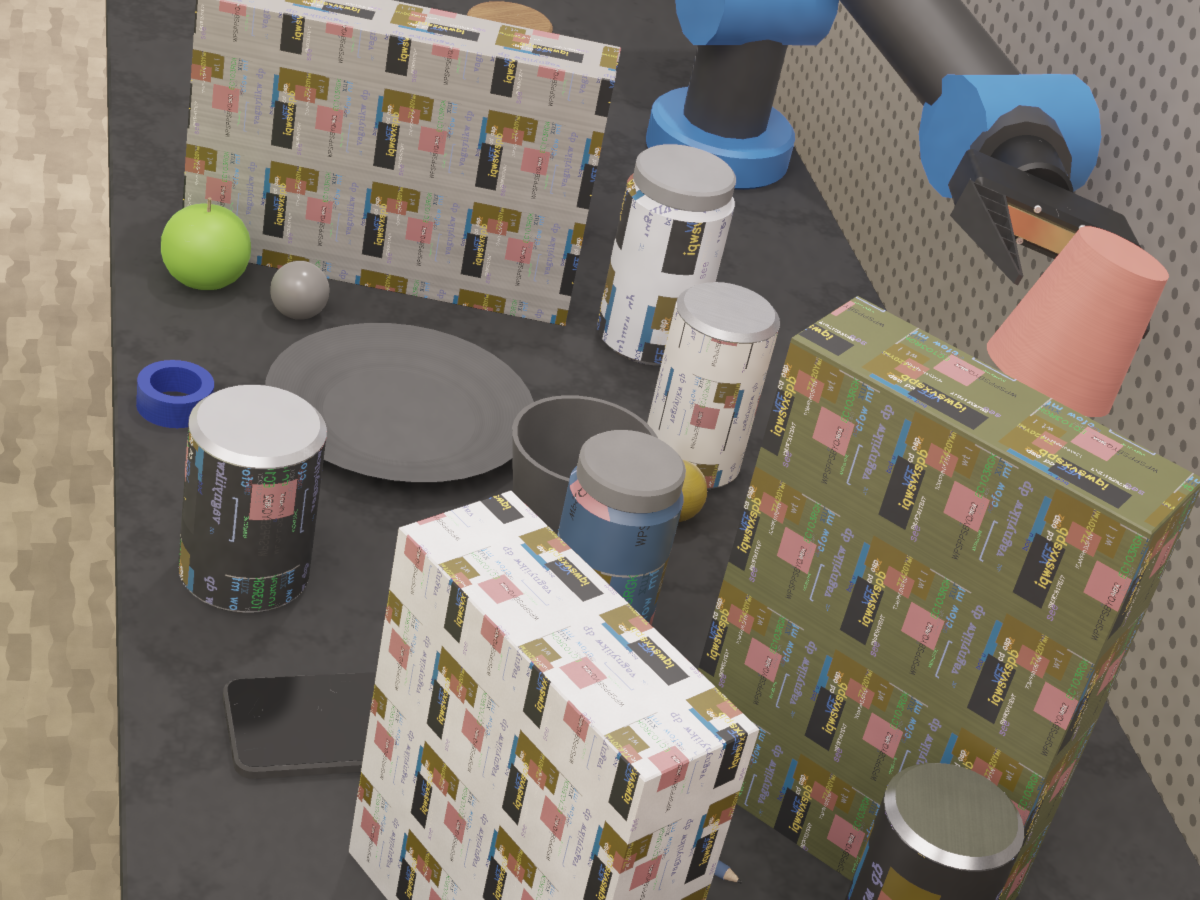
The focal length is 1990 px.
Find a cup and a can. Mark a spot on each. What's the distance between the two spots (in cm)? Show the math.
Cup: pixel (1082, 321), depth ≈ 118.7 cm
Can: pixel (713, 376), depth ≈ 122.8 cm
Gap in the image plane ≈ 22.0 cm
Depth gap = 122.8 − 118.7 = 4.1 cm
Total distance = √(gap in the image plane² + depth gap²) = √(22.0² + 4.1²) = 22.4 cm
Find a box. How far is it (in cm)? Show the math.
Position in the image: (401, 145)
Opposite edges: (189, 105), (592, 186)
Size in pixels = √((592 − 189)² + (186 − 105)²) = 411 px
Real size ≈ 27.7 cm
Depth = focal length × real size ÷ size in pixels = 1990 × 27.7 ÷ 411 = 134.1 cm
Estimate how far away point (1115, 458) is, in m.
0.89
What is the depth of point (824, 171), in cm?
211.2
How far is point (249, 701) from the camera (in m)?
1.05
